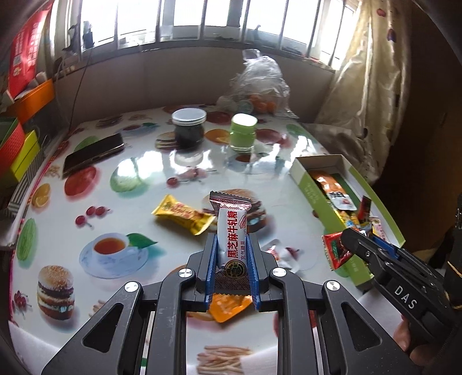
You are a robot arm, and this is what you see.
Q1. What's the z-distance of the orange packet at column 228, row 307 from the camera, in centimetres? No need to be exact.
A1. 17 cm

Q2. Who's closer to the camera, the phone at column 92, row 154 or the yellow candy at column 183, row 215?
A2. The yellow candy

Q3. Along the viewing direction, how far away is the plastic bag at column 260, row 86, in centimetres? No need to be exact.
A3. 43 cm

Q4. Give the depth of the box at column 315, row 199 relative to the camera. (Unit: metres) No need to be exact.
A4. 0.27 m

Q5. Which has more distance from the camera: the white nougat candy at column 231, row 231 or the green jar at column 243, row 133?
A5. The green jar

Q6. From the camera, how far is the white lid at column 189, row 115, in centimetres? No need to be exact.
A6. 33 cm

